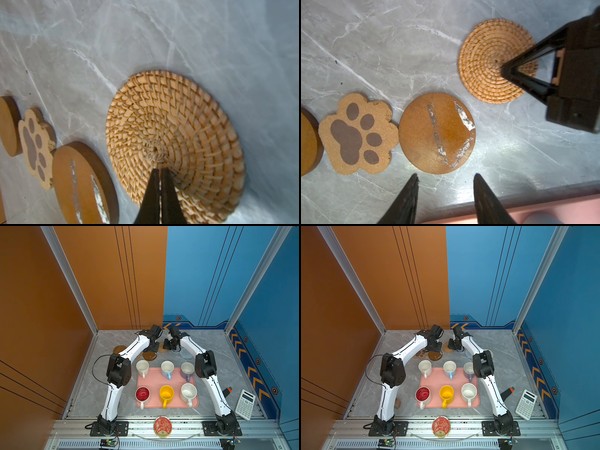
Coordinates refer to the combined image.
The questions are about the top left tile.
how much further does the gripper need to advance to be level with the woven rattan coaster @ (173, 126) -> 0.011 m.
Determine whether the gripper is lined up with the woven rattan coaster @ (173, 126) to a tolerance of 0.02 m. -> No.
